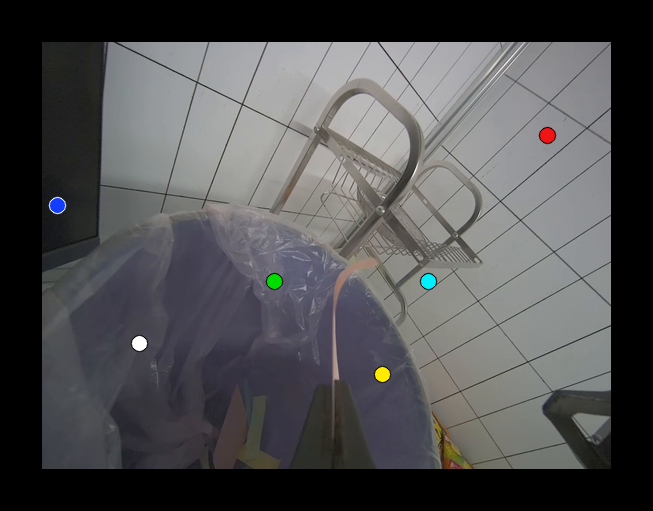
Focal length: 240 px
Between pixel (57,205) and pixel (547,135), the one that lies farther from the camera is pixel (547,135).
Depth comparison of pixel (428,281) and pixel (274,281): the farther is pixel (428,281).
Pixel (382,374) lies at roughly 20 centimeters from the camera.
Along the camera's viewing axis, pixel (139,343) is 15 centimeters out.
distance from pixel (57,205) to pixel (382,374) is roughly 27 centimeters
